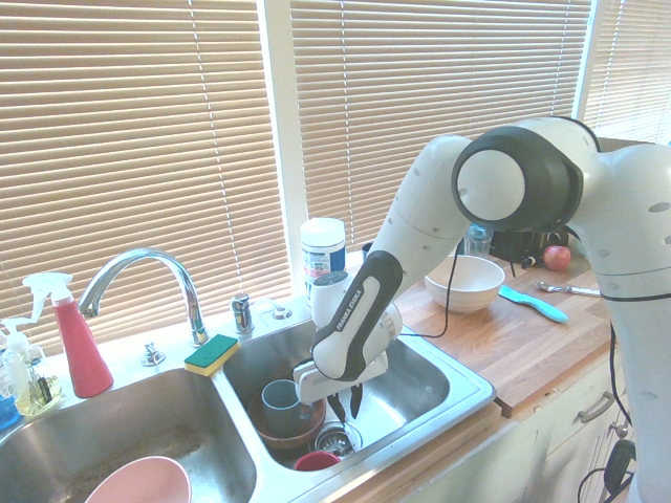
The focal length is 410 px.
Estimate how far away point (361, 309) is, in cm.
60.4
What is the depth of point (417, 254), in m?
0.56
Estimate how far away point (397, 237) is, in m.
0.57
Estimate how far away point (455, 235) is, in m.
0.55
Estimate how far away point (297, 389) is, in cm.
81.7
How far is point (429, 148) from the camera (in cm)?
52.9
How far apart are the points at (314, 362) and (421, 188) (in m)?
0.44
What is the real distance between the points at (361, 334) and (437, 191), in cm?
23.9
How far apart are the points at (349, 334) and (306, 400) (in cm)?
26.7
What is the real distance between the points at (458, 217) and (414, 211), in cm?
5.6
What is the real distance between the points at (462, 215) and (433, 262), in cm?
8.4
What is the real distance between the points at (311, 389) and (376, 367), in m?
0.15
